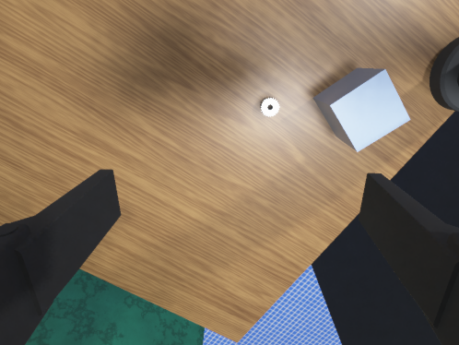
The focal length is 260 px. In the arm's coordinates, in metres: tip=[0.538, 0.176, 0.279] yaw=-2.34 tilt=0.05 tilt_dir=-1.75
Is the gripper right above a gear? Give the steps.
Gear: at (269, 110)
Going straight down, the gripper lands at: (235, 107)
Error right in the picture ≈ 0.040 m
Error up in the picture ≈ -0.001 m
Picture right, in the arm's axes = (cos(yaw), sin(yaw)) = (cos(-2.34), sin(-2.34)) = (-0.696, -0.718)
Picture up, in the arm's axes = (-sin(yaw), cos(yaw)) = (0.718, -0.696)
Move = error right × picture right + error up × picture up = 0.040 × (-0.696, -0.718) + (-0.001) × (0.718, -0.696) = (-0.029, -0.028) m
Goal = tip + move = (0.538, 0.176) + (-0.029, -0.028) = (0.509, 0.148) m
Distance to move = √((-0.029)² + (-0.028)²) = 0.040 m
Lined up (within 0.02 m)? 0.040 ≥ 0.02, so no
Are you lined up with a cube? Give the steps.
Cube: at (362, 107)
Going straight down, the gripper lands at: (235, 107)
Error right in the picture ≈ 0.127 m
Error up in the picture ≈ 0.009 m
Picture right, in the arm's axes = (cos(yaw), sin(yaw)) = (cos(-2.34), sin(-2.34)) = (-0.696, -0.718)
Picture up, in the arm's axes = (-sin(yaw), cos(yaw)) = (0.718, -0.696)
Move = error right × picture right + error up × picture up = 0.127 × (-0.696, -0.718) + 0.009 × (0.718, -0.696) = (-0.082, -0.097) m
Goal = tip + move = (0.538, 0.176) + (-0.082, -0.097) = (0.456, 0.079) m
Distance to move = √((-0.082)² + (-0.097)²) = 0.127 m
Lined up (within 0.02 m)? 0.127 ≥ 0.02, so no
